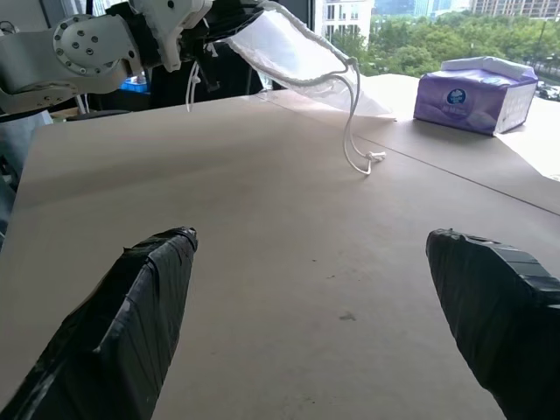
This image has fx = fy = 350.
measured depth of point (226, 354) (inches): 6.7
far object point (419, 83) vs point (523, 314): point (419, 83)
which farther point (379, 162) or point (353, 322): point (379, 162)
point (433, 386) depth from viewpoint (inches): 6.1
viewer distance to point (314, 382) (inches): 6.2
